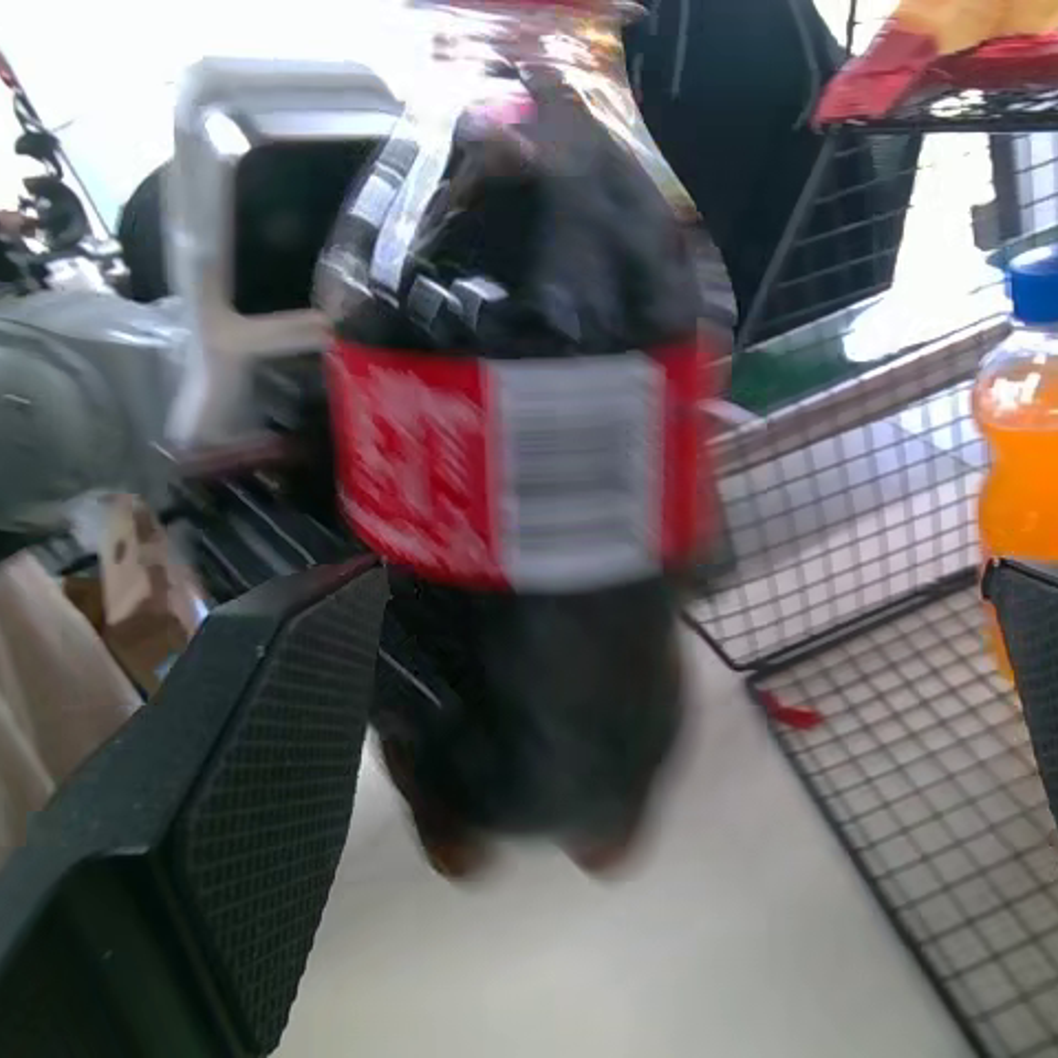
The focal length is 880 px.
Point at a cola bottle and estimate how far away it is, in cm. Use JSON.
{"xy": [525, 287], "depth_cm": 11.0}
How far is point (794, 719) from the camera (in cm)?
34.9
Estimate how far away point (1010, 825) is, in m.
0.28
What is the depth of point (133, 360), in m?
0.23
